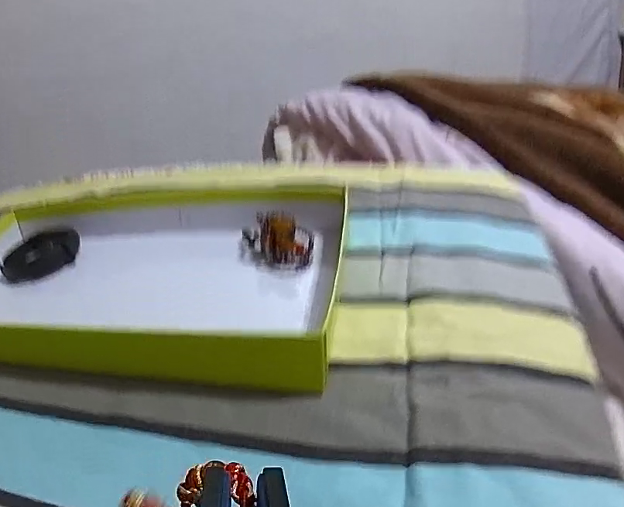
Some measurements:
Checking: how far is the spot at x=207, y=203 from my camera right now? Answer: 329 mm
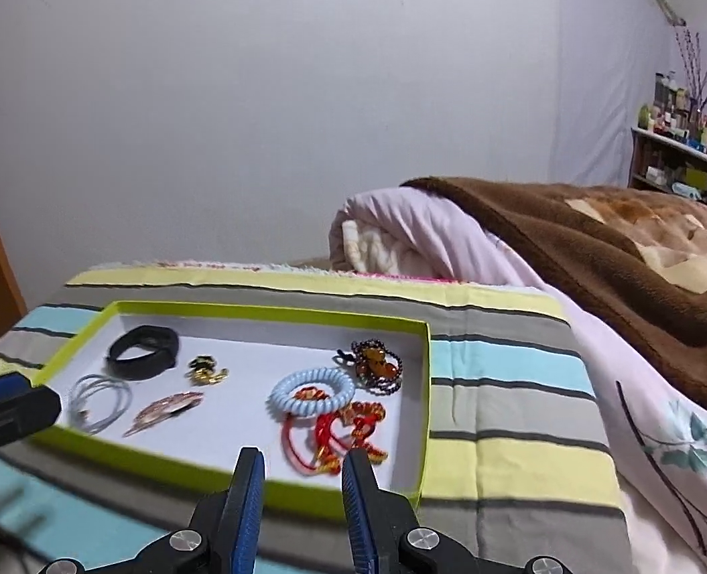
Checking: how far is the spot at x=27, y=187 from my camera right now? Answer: 993 mm
